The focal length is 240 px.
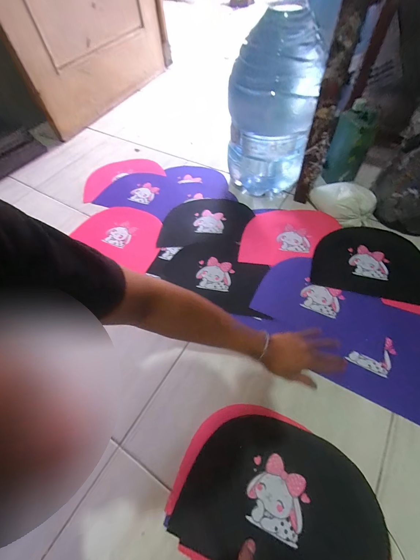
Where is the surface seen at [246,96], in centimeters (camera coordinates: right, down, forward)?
(9.1, -45.3, 60.4)

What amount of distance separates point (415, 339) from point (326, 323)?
0.588 ft

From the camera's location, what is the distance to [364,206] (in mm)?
656

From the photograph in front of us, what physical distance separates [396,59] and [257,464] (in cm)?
140.9

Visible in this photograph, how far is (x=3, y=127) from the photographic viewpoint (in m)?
1.03

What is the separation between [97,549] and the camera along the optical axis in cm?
37.7

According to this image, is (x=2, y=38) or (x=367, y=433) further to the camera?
(x=2, y=38)

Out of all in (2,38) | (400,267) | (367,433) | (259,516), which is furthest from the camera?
(2,38)

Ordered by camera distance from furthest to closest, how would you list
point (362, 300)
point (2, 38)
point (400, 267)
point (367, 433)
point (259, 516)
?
1. point (2, 38)
2. point (400, 267)
3. point (362, 300)
4. point (367, 433)
5. point (259, 516)

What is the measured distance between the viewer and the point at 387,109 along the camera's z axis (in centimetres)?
105.9

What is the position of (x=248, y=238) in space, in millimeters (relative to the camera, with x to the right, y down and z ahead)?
(109, -119, 697)

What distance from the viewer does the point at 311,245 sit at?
2.238 feet

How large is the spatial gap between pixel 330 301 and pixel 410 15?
1026 mm

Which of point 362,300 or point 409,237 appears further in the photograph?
point 409,237

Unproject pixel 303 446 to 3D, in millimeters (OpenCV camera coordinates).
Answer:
(163, 289, 426)

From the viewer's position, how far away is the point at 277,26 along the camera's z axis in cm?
52.8

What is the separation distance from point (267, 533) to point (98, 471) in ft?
0.95

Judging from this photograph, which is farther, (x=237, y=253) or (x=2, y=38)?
(x=2, y=38)

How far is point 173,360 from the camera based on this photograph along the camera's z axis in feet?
1.73

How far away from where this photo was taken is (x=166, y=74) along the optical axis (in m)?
1.55

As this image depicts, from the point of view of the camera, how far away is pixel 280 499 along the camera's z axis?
0.39 meters

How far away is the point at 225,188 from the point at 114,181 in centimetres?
41.4

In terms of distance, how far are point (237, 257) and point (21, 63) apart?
1035 millimetres
